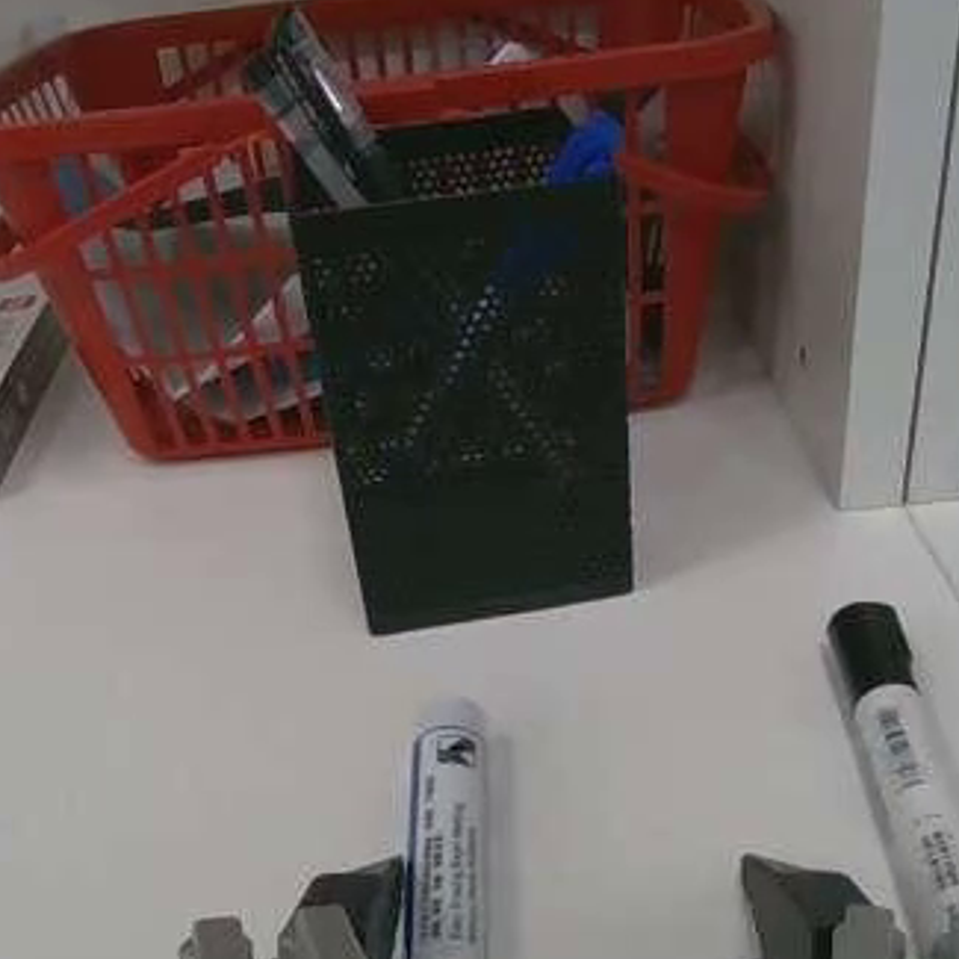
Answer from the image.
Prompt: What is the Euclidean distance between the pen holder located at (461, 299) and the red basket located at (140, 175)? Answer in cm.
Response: 12.7 centimetres or so.

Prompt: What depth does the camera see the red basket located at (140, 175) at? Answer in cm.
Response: Estimated at 32.1 centimetres.

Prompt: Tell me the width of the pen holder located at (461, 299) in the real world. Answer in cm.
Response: Best guess: 6.9 centimetres.

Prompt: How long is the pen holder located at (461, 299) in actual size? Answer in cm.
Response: I'd guess 13.0 centimetres.

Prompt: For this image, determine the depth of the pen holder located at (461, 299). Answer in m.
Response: It's about 0.255 metres away.

